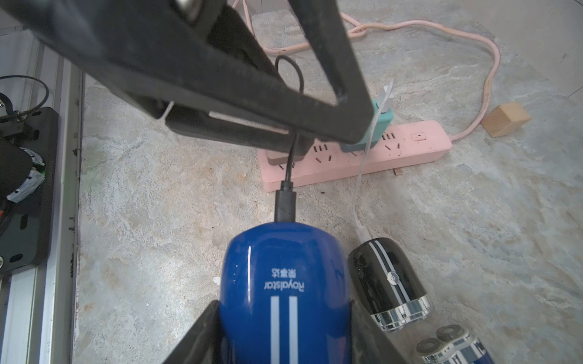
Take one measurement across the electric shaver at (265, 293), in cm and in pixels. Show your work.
True span ≈ 5.2 cm
Edge pixels: (220, 293), (348, 293)
Span in pixels = 348 − 220 = 128 px
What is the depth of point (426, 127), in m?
0.25
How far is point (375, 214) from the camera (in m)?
0.23
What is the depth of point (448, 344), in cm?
16.5
